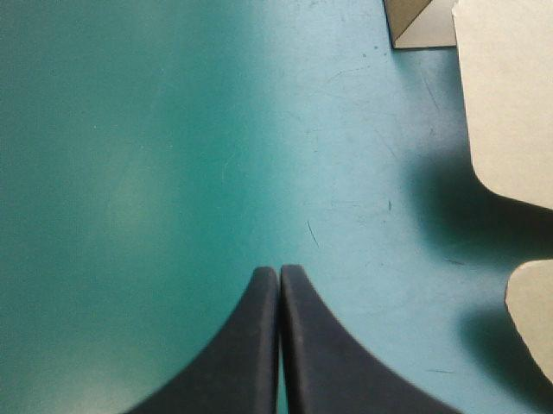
- pixel (341, 277) distance from lens (inches): 10.1
- distance from camera to pixel (500, 320) (inches): 9.5
- farther one between pixel (358, 329) and pixel (154, 130): pixel (154, 130)
- pixel (321, 218) range from camera (inches): 10.9
- distant one of pixel (498, 361), pixel (360, 63): pixel (360, 63)
